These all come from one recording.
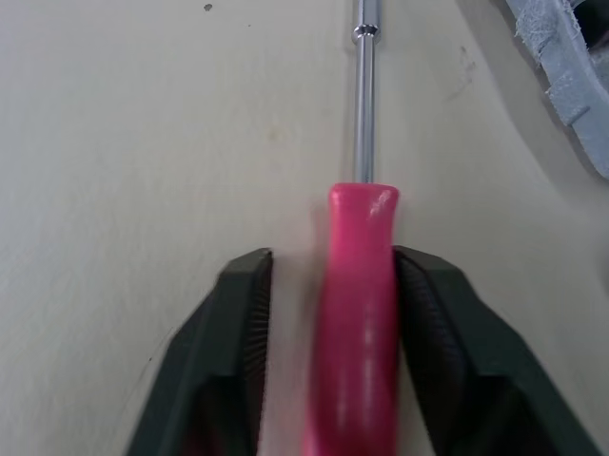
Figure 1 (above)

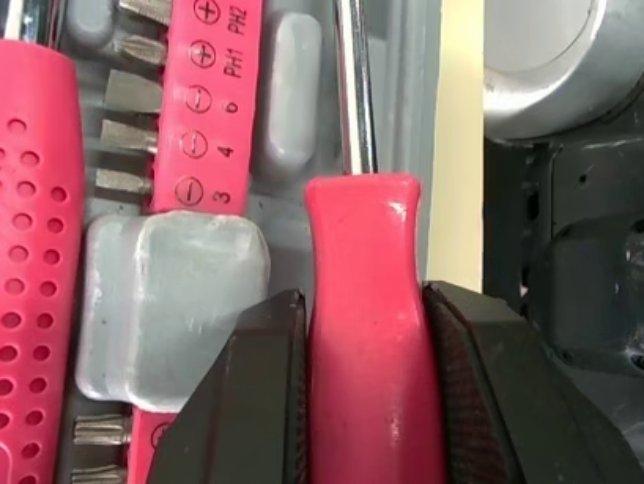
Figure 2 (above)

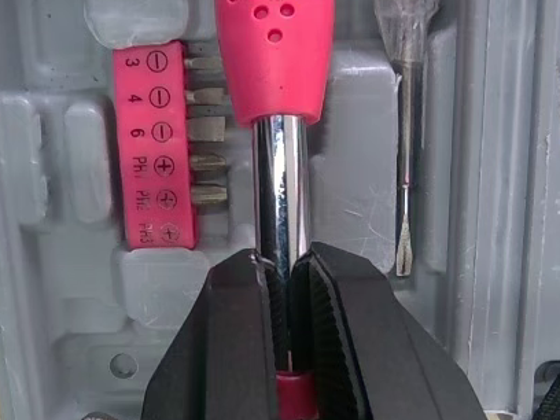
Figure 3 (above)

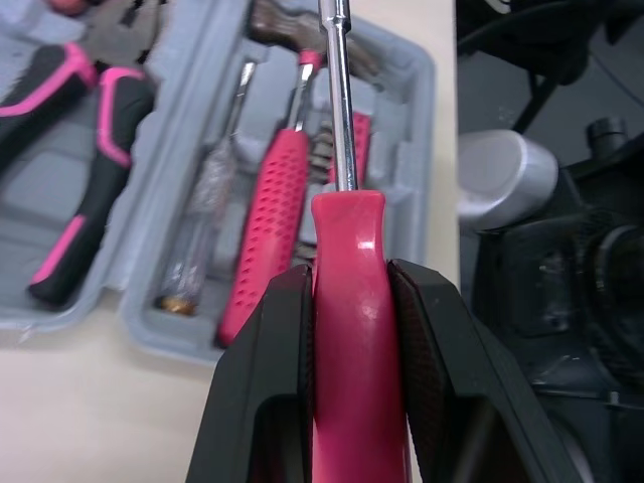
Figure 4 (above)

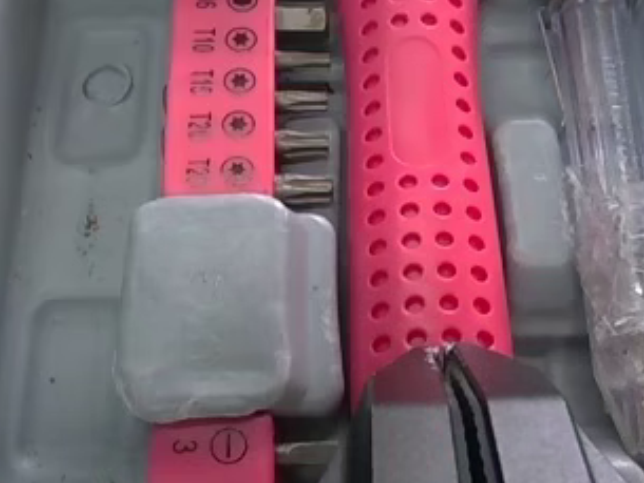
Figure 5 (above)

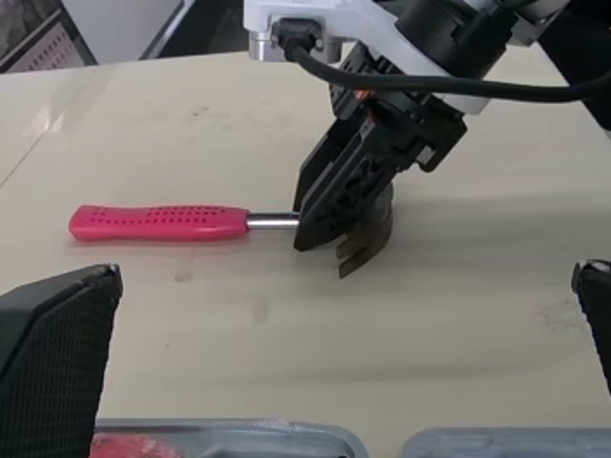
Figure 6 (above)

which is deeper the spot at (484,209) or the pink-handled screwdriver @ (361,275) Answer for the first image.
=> the spot at (484,209)
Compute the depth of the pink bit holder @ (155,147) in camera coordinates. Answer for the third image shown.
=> 0.123 m
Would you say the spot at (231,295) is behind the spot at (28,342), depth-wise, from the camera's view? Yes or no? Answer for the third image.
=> no
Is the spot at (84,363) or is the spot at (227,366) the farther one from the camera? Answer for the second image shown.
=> the spot at (84,363)
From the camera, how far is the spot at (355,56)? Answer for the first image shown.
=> 0.128 m
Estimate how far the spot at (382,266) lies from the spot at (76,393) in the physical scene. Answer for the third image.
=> 0.089 m
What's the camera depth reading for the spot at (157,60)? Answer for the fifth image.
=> 0.144 m
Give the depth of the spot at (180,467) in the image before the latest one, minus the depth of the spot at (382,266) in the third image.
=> -0.027 m
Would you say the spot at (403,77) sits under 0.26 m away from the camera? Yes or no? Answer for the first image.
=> yes
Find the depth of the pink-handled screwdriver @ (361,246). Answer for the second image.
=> 0.091 m
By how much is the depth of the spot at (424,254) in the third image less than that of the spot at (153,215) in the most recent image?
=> 0.246 m
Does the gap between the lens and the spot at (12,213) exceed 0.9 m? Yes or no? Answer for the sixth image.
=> no
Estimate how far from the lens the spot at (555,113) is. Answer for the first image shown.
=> 0.119 m
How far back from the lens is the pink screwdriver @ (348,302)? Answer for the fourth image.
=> 0.084 m
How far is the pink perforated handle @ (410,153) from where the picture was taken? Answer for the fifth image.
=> 0.122 m
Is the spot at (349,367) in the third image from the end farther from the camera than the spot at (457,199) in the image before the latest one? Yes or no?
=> no
